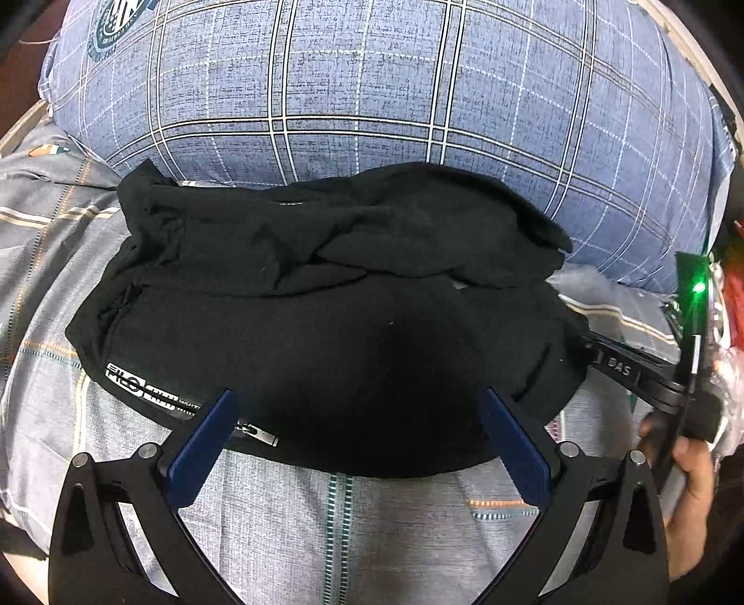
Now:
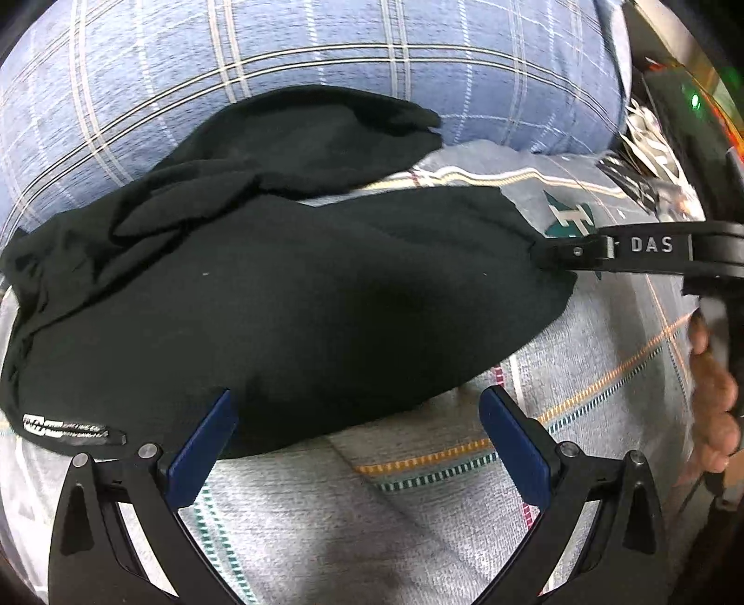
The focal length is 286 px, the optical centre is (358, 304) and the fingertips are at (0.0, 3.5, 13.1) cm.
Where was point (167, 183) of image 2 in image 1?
[368, 223]
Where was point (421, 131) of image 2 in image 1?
[552, 249]
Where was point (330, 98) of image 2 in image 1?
[502, 195]
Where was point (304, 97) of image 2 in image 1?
[484, 185]
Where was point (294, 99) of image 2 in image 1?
[475, 182]
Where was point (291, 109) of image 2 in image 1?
[469, 188]
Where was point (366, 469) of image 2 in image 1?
[473, 502]
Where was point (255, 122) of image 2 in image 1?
[437, 187]
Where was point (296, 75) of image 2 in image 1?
[486, 163]
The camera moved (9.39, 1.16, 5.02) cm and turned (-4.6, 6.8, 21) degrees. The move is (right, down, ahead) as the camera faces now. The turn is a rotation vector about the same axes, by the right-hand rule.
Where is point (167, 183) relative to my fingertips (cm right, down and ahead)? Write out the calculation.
Match in image 1: (368, 223)
Lens distortion: too large to triangulate
Estimated depth: about 15.3 cm
Right of the camera: about -13.3 cm
Down from the camera: about -8.4 cm
From the fingertips = (right, down, depth) - fingertips = (-13.3, -8.4, 15.3) - (0.0, 3.5, 13.1) = (-13.3, -11.9, 2.2) cm
Would the fingertips close on that exact spot? no
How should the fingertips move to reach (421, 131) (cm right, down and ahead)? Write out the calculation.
Match in image 1: (552, 249)
Lens distortion: too large to triangulate
Estimated depth: about 24.3 cm
Right of the camera: about 6.2 cm
Down from the camera: about -17.2 cm
From the fingertips = (right, down, depth) - fingertips = (6.2, -17.2, 24.3) - (0.0, 3.5, 13.1) = (6.2, -20.7, 11.2) cm
Would the fingertips close on that exact spot? no
